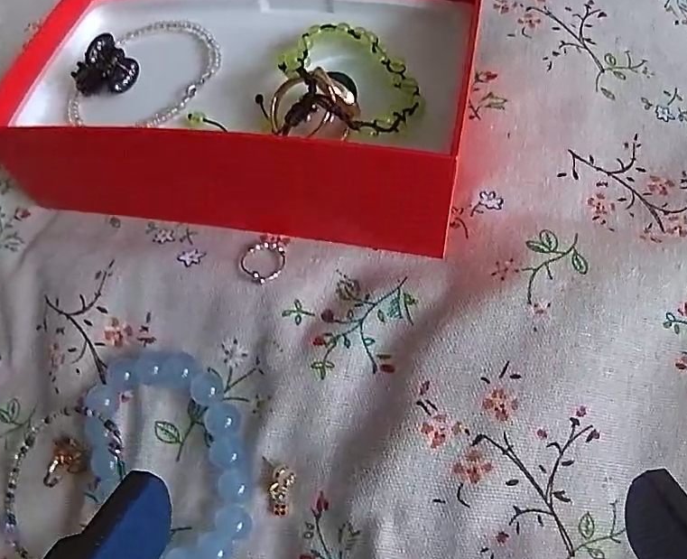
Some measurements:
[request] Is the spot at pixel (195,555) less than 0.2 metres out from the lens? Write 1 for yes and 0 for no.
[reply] 1
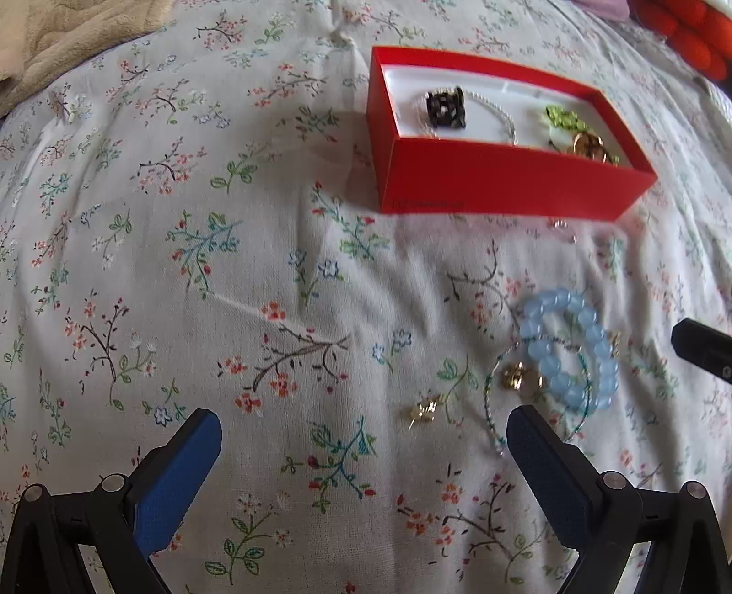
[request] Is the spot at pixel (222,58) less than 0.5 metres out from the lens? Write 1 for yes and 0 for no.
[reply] 1
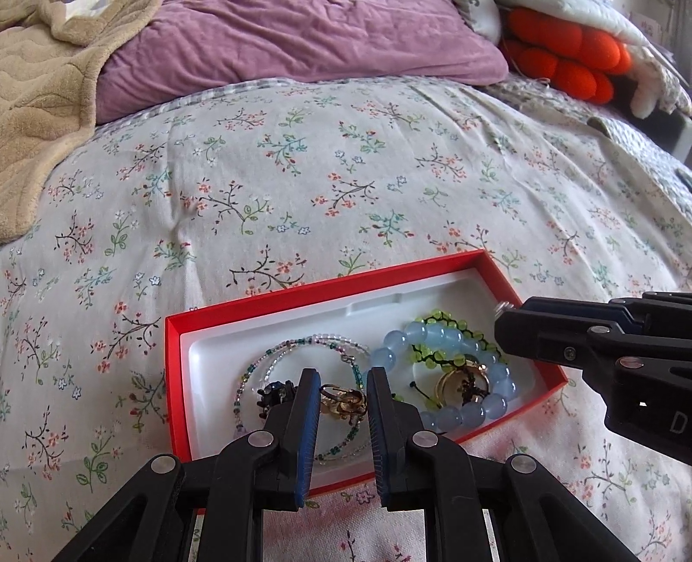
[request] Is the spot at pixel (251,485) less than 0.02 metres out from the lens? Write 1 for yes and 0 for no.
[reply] 0
